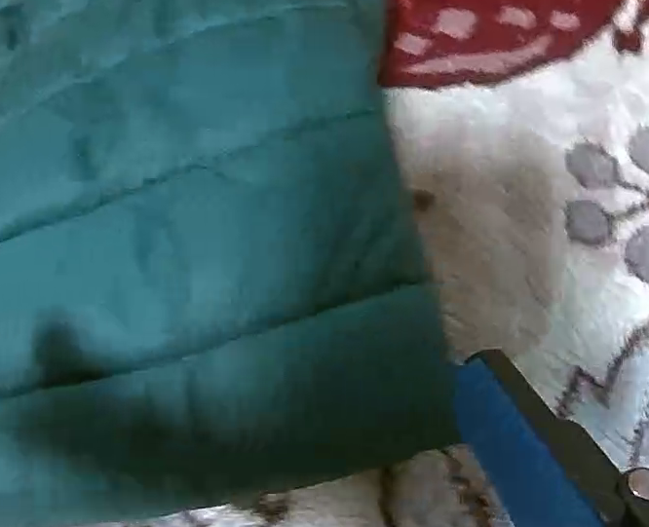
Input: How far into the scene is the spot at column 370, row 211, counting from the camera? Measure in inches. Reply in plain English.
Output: It's roughly 6.0 in from the lens.
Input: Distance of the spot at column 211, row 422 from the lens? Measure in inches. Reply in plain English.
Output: Looks like 5.5 in.
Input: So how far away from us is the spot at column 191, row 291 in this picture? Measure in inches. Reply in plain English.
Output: The camera is 5.7 in from the spot at column 191, row 291.
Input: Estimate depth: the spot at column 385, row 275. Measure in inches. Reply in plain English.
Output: 5.8 in or so.
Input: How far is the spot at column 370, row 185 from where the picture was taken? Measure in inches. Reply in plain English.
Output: Around 6.0 in.
